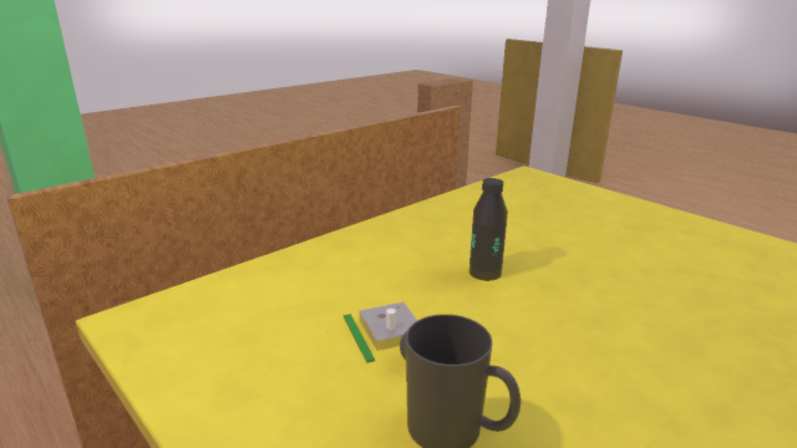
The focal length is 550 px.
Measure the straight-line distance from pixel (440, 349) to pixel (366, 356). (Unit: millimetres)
121 mm.
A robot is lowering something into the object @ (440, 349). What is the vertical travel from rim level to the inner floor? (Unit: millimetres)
102 mm.
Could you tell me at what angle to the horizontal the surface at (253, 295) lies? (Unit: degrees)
0°.
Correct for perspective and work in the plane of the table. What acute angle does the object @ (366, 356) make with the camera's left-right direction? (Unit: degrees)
69°.
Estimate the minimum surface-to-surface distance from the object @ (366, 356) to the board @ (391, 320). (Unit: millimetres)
8 mm.
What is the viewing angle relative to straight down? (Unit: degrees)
66°.
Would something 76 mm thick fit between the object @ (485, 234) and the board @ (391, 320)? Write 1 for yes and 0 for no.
1
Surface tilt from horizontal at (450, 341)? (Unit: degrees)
88°.
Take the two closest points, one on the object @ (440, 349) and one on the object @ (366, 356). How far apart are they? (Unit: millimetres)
87 mm.
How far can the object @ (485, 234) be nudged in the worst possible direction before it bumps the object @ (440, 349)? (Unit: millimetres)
261 mm.
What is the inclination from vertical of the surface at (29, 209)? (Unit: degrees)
0°.
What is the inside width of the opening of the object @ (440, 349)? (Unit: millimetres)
76 mm.
